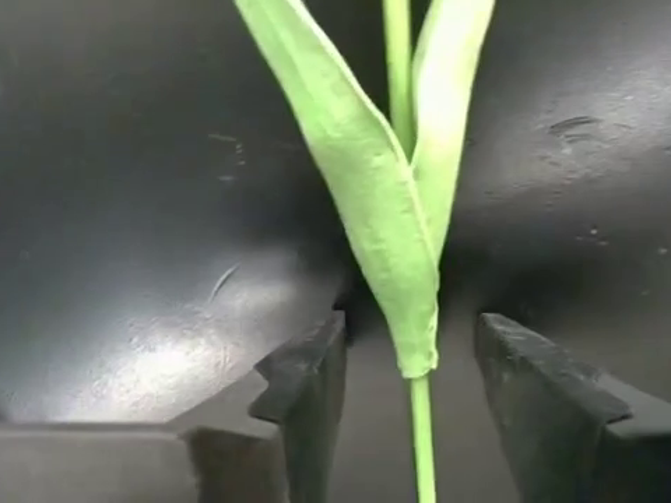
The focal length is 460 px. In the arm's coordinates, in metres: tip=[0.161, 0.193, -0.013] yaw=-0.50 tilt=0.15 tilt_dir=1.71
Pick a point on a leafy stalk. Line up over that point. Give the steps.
Leafy stalk: at (410, 239)
Spot straight below the gripper: (420, 334)
Gap right in the picture ≈ -0.002 m
Gap up in the picture ≈ 0.026 m
Picture right, in the arm's axes = (cos(yaw), sin(yaw)) = (cos(-0.50), sin(-0.50)) = (0.878, -0.479)
Picture up, in the arm's axes = (-sin(yaw), cos(yaw)) = (0.479, 0.878)
Move = gap right × picture right + gap up × picture up = -0.002 × (0.878, -0.479) + 0.026 × (0.479, 0.878) = (0.011, 0.024) m
Goal = tip + move = (0.161, 0.193) + (0.011, 0.024) = (0.172, 0.217) m
Length of the move = √(0.011² + 0.024²) = 0.026 m
Lined up before moving (within 0.02 m)? 0.026 ≥ 0.02, so no
